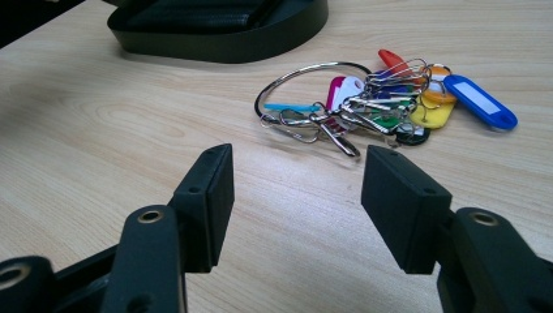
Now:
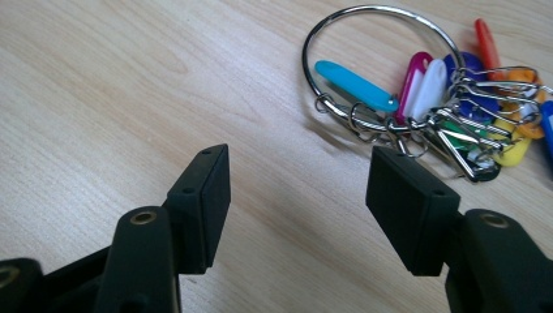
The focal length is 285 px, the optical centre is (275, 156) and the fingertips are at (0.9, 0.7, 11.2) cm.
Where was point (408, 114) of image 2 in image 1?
[330, 110]
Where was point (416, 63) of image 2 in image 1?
[335, 83]
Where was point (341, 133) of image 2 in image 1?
[292, 143]
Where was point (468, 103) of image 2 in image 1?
[379, 93]
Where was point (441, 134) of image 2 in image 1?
[356, 114]
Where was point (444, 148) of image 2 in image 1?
[365, 124]
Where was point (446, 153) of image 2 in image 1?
[372, 129]
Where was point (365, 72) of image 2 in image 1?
[306, 103]
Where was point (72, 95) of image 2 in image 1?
[113, 164]
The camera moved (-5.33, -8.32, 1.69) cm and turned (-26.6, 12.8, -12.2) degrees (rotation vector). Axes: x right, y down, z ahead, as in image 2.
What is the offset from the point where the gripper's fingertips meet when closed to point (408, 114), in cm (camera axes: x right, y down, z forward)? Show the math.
In image 1: (330, 110)
Lens distortion: small
With the camera's turn undone = (330, 110) rotated by (26.6, -12.8, 12.2) degrees = (295, -36)
Shift in y = -36 - 114 = -150 px
Pixels from centre = -36 - 156 = -192 px
Depth = (focal length · move down - pixels from centre · move ahead) / shift = (285 · (-8.32) - (-192) · 1.69) / (-150) = (-2371.2 - (-324.48)) / (-150) = -2046.72 / (-150) = 13.6 cm
Right of the camera = (x - centre x) · depth / focal length = (408 - 275) · 13.6 / 285 = 6.3 cm
Down from the camera = (y - centre y) · depth / focal length = (114 - 156) · 13.6 / 285 = -2.0 cm
Offset = (right, down, depth) - fingertips = (6.3, -2.0, 13.6) - (0.9, 0.7, 11.2) = (5.4, -2.7, 2.4) cm
Would the fingertips close on that exact spot? no
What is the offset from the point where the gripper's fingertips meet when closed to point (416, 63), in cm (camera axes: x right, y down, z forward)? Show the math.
In image 1: (335, 83)
Lens distortion: small
With the camera's turn undone = (335, 83) rotated by (26.6, -12.8, 12.2) degrees = (310, -72)
Shift in y = -72 - 63 = -135 px
Pixels from centre = -72 - 156 = -228 px
Depth = (focal length · move down - pixels from centre · move ahead) / shift = (285 · (-8.32) - (-228) · 1.69) / (-135) = (-2371.2 - (-385.32)) / (-135) = -1985.88 / (-135) = 14.7 cm
Right of the camera = (x - centre x) · depth / focal length = (416 - 275) · 14.7 / 285 = 7.3 cm
Down from the camera = (y - centre y) · depth / focal length = (63 - 156) · 14.7 / 285 = -4.8 cm
Offset = (right, down, depth) - fingertips = (7.3, -4.8, 14.7) - (0.9, 0.7, 11.2) = (6.4, -5.5, 3.5) cm
Would the fingertips close on that exact spot? no
